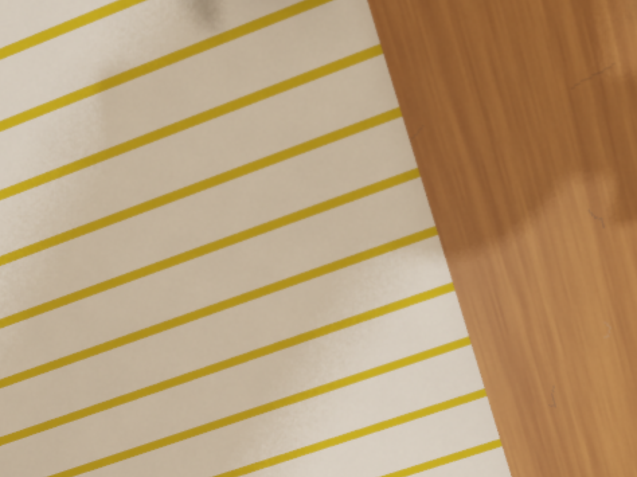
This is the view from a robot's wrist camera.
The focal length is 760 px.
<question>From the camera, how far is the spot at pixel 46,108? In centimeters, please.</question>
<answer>About 20.6 centimetres.</answer>
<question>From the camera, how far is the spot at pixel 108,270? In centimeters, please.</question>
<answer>About 21.7 centimetres.</answer>
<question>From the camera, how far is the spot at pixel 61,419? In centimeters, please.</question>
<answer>About 22.9 centimetres.</answer>
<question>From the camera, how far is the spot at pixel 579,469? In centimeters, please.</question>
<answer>About 22.4 centimetres.</answer>
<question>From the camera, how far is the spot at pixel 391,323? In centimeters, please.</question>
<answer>About 21.7 centimetres.</answer>
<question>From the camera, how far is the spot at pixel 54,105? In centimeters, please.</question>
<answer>About 20.6 centimetres.</answer>
